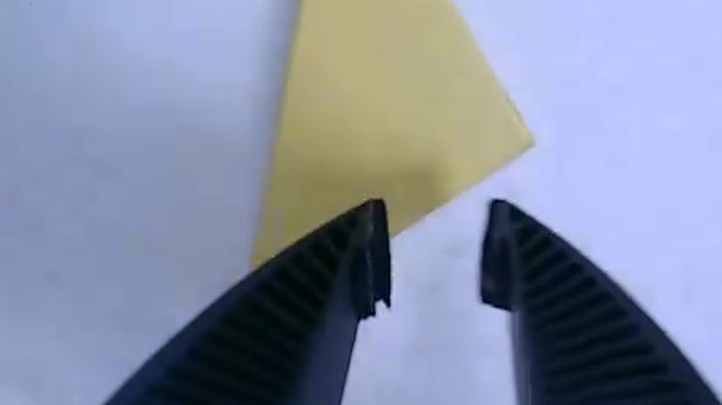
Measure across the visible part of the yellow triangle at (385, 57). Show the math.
Actual size ≈ 4.4 cm
Edge pixels: (295, 41), (496, 78)
Size in the image = √((496 − 295)² + (78 − 41)²) = 204 px
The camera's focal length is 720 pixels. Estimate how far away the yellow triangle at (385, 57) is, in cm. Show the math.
Distance from the camera = focal length × actual size / size in the image = 720 × 4.4 / 204 = 15.5 cm
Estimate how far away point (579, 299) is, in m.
0.104
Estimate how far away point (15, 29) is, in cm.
14.2
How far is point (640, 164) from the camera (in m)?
0.170
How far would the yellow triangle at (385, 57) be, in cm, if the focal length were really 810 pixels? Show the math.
Distance from the camera = focal length × actual size / size in the image = 810 × 4.4 / 204 = 17.5 cm
